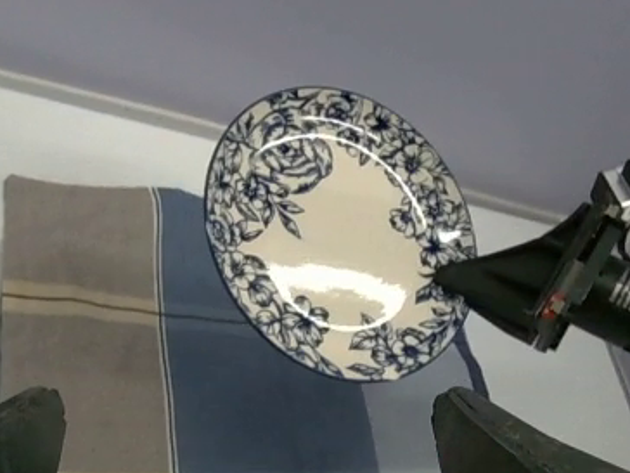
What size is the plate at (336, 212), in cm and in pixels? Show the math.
Real size ~ 20.4 cm
Opposite edges: (255, 105), (427, 363)
Size in the image = sqrt((427 - 255)**2 + (363 - 105)**2) = 310 px
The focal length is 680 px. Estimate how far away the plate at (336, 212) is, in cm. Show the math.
Depth = focal length * real size / size in the image = 680 * 20.4 / 310 = 44.7 cm
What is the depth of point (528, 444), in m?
0.103
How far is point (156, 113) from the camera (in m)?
0.782
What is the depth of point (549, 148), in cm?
92.6
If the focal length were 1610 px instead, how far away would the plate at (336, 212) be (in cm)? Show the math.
Depth = focal length * real size / size in the image = 1610 * 20.4 / 310 = 105.9 cm
